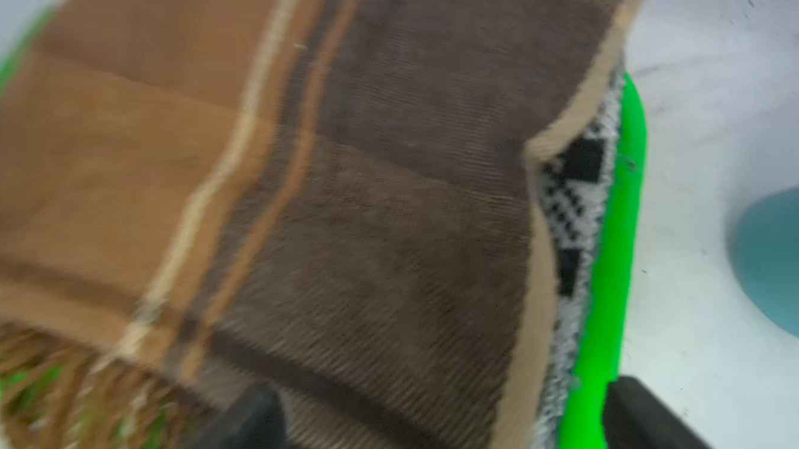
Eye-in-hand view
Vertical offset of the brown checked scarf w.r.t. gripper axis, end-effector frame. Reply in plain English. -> That's 3 mm up, gripper frame.
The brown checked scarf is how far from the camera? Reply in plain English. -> Close to 172 mm.
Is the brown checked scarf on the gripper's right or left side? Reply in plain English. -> Going by the photo, left.
